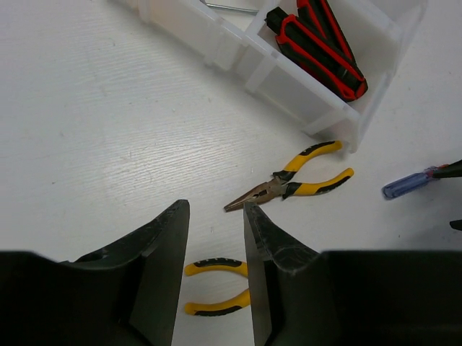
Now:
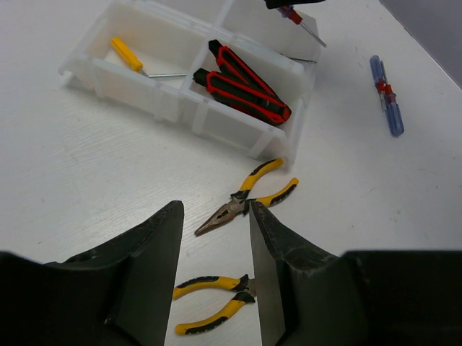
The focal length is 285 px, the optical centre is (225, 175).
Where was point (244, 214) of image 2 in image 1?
[283, 198]
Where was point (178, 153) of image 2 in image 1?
[223, 110]
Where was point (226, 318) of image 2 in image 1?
[240, 307]
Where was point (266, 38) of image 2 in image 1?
out of view
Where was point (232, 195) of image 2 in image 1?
[274, 174]
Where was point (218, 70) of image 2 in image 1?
[296, 13]
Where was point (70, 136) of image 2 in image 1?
[102, 63]
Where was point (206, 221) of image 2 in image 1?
[239, 198]
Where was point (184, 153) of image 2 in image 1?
[230, 112]
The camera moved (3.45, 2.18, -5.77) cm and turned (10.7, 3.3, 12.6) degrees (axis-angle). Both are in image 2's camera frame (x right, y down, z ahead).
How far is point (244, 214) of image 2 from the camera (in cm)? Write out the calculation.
Match in image 1: (283, 198)
Lens distortion: small
Without the rotation = (283, 198) rotated by (-10.7, -3.3, -12.6) degrees = (277, 240)
Shift in x = 277 - 244 = 33 px
Pixels from centre = 277 - 225 = 52 px
Depth = (focal length * move right - pixels from centre * move ahead) / shift = (285 * 3.45 - 52 * (-5.77)) / 33 = (983.25 - (-300.04)) / 33 = 1283.29 / 33 = 38.9 cm
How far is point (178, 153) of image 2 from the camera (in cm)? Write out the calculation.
Match in image 1: (223, 110)
Lens distortion: small
Without the rotation = (223, 110) rotated by (-10.7, -3.3, -12.6) degrees = (199, 168)
Shift in x = 199 - 178 = 21 px
Pixels from centre = 199 - 225 = -26 px
Depth = (focal length * move right - pixels from centre * move ahead) / shift = (285 * 3.45 - (-26) * (-5.77)) / 21 = (983.25 - 150.02) / 21 = 833.23 / 21 = 39.7 cm
